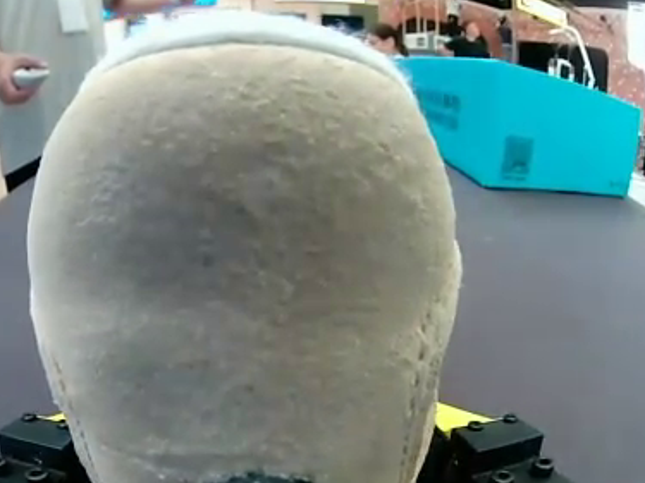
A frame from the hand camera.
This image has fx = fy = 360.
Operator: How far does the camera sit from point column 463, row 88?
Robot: 0.386 meters
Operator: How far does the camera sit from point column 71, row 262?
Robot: 0.042 meters
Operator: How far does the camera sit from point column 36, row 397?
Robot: 0.113 meters
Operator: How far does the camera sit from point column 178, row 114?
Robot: 0.041 meters
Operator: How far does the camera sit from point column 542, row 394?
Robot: 0.130 meters
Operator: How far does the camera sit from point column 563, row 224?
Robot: 0.299 meters
